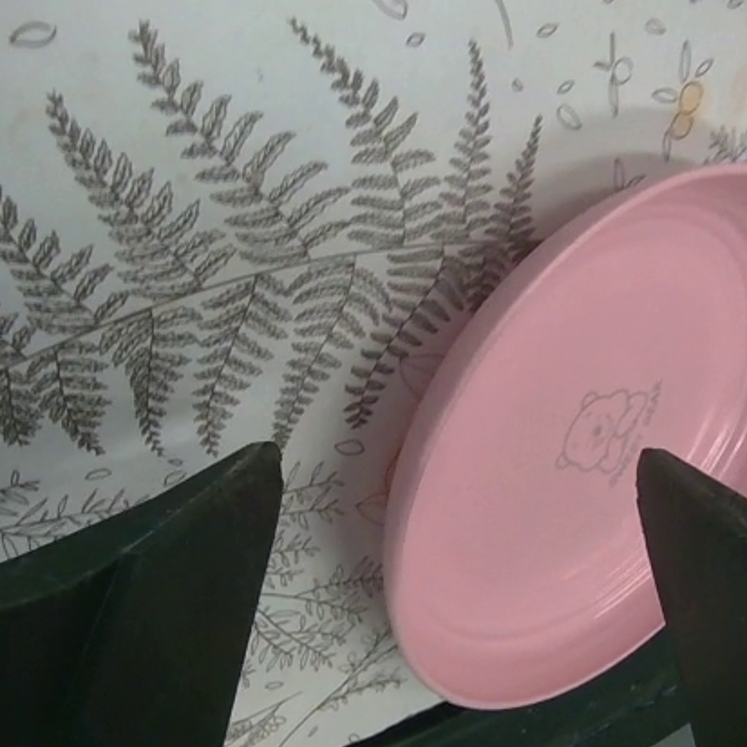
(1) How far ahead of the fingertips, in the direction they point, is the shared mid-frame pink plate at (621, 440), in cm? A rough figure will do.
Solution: The shared mid-frame pink plate at (621, 440) is 7 centimeters ahead.
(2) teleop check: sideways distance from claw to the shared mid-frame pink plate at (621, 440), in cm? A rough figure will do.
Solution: It's 6 centimeters to the right.
